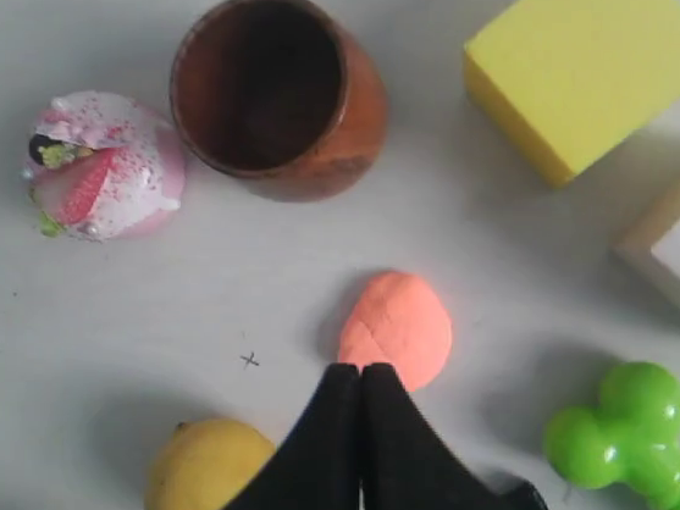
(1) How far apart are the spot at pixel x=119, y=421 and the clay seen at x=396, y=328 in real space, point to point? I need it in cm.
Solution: 15.3
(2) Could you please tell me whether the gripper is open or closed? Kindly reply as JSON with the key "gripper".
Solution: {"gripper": "closed"}
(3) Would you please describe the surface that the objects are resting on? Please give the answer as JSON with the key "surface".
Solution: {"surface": "flat, light grey surface"}
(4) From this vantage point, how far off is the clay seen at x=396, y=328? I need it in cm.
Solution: 26.1
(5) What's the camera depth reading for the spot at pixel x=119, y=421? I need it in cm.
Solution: 31.0
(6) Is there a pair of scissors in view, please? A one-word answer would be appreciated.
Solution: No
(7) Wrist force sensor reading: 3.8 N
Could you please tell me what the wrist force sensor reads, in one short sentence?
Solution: The wrist force sensor reads 3.8 N.
